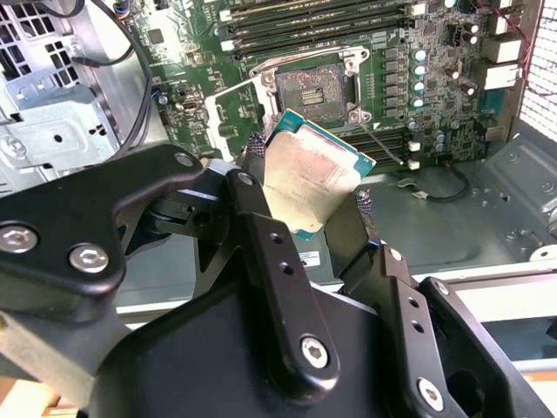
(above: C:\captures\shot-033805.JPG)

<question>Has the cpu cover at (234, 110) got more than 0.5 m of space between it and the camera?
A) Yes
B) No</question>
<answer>B)</answer>
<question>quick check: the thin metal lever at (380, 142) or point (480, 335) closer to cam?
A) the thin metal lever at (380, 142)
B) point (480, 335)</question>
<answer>B)</answer>
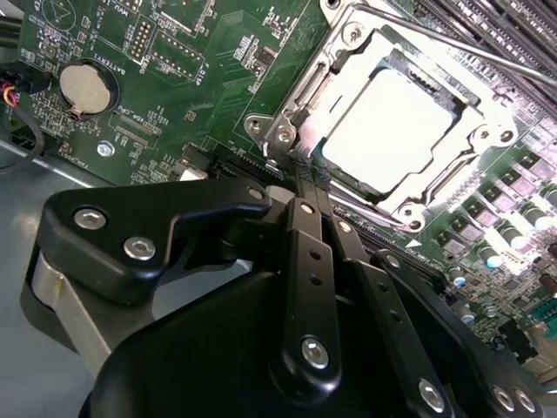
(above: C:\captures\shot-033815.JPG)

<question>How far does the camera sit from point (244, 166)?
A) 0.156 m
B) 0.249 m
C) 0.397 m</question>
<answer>A)</answer>
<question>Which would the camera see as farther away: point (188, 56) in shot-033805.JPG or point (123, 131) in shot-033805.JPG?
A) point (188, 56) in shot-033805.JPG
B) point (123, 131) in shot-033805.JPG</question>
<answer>B)</answer>
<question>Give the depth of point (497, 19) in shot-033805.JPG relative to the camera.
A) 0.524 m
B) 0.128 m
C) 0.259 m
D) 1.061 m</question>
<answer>C)</answer>
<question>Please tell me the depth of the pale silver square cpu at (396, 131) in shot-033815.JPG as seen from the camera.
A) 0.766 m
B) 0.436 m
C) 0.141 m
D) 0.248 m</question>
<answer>C)</answer>
